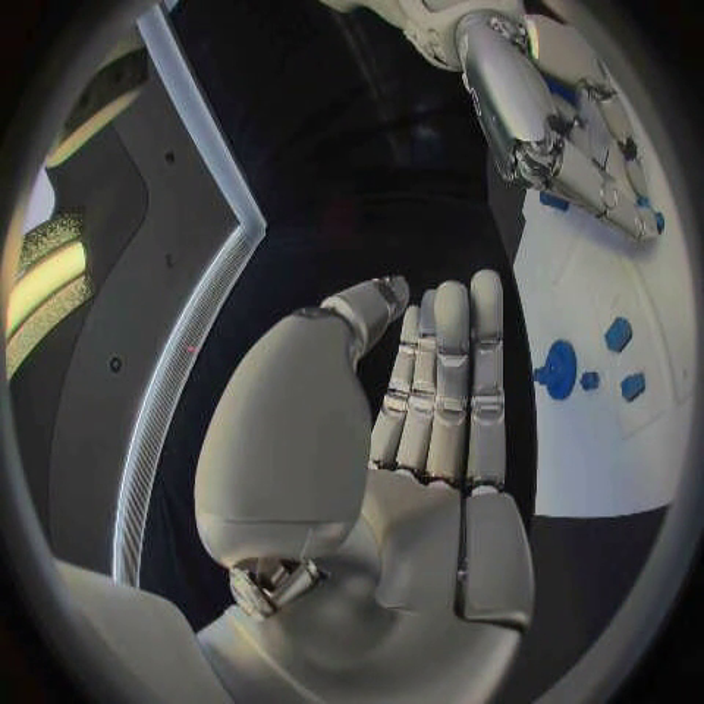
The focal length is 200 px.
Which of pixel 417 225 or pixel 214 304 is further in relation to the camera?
pixel 214 304

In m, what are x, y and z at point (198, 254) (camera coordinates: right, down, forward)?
(-1.222, -0.614, 1.205)

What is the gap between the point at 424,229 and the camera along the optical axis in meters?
0.87

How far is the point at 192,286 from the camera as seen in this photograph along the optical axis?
118.1 centimetres

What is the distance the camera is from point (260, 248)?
4.655ft

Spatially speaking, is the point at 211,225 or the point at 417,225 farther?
the point at 211,225

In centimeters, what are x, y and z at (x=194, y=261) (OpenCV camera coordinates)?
(-123.8, -55.9, 118.1)

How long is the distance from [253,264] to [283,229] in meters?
0.33

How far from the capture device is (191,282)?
1.17 metres

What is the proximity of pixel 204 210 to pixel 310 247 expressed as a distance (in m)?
1.06

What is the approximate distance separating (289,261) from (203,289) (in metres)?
0.73

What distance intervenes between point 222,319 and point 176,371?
1.524ft

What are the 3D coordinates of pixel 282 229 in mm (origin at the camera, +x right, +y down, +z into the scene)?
(-571, -777, 1402)

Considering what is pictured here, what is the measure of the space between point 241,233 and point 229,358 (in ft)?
3.13

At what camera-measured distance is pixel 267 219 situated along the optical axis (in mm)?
1565

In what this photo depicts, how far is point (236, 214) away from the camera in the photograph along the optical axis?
4.664ft

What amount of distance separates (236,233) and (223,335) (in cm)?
76.8

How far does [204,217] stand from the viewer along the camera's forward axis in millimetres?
1218

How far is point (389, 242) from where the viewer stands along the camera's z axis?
915mm

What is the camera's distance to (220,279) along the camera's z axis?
130.9 cm
